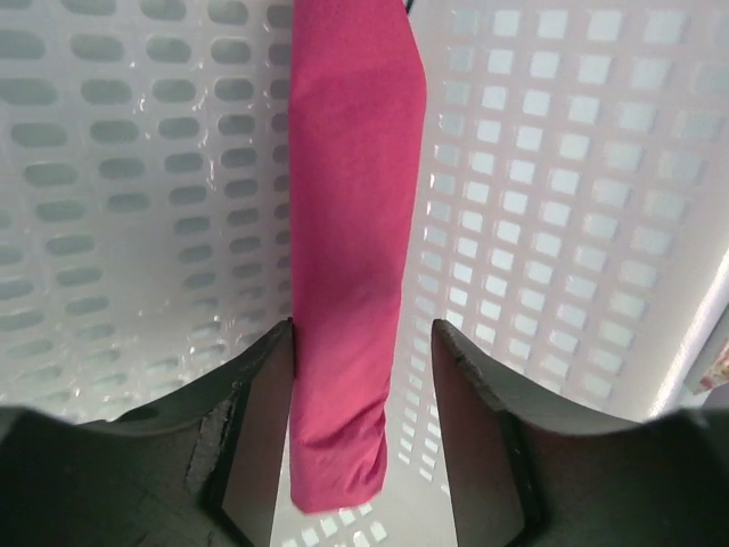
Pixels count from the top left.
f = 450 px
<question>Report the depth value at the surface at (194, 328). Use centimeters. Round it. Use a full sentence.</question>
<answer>The surface at (194, 328) is at a depth of 15 cm.</answer>
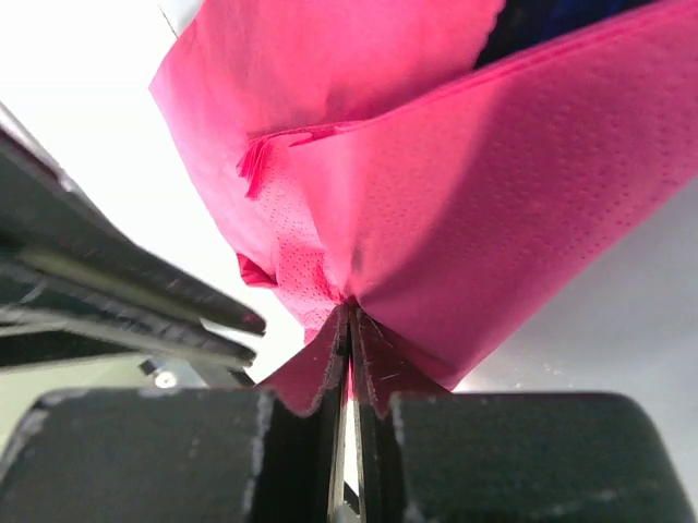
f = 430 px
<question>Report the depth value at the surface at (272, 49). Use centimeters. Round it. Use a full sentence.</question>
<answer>The surface at (272, 49) is at a depth of 11 cm.</answer>
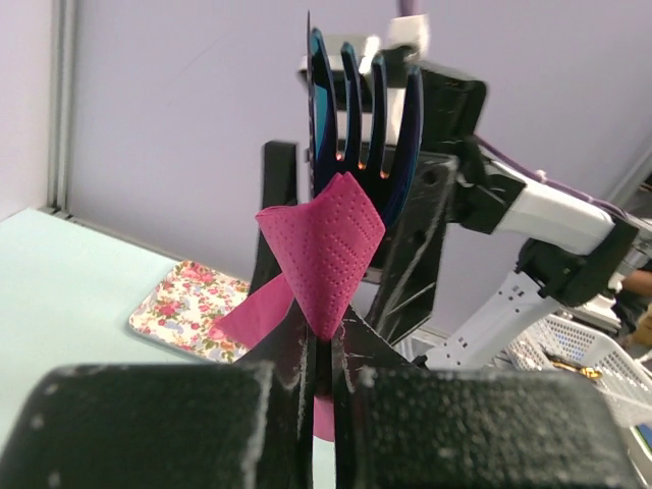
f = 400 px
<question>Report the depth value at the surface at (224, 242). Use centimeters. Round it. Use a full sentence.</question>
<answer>The surface at (224, 242) is at a depth of 88 cm.</answer>
